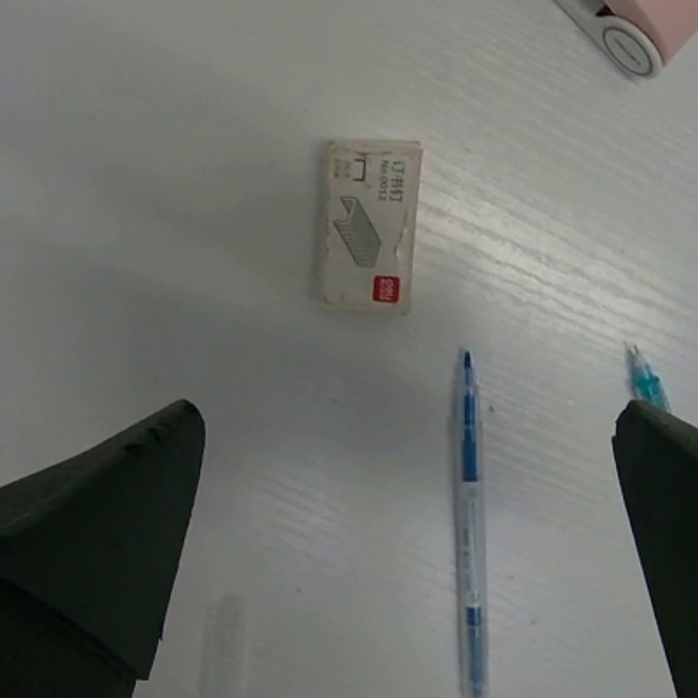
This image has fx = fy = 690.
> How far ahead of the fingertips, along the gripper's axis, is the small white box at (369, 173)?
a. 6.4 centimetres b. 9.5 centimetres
b
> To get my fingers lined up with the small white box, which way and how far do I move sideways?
Left: 1.2 centimetres.
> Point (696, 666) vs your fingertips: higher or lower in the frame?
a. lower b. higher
a
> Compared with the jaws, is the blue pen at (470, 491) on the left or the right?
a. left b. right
b
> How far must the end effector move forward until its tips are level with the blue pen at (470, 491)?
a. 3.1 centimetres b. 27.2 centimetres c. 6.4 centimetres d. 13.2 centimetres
a
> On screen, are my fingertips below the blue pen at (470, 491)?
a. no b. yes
a
